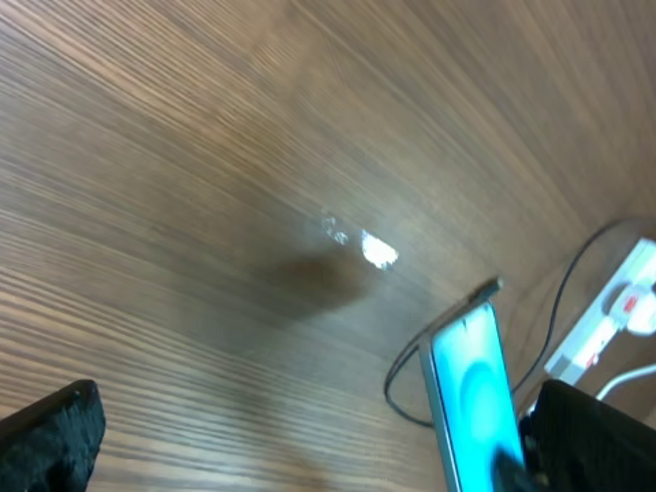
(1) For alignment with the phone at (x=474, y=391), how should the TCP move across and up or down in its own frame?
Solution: 8.0 cm right and 9.6 cm down.
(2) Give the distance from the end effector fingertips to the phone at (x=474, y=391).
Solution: Around 16.2 cm.
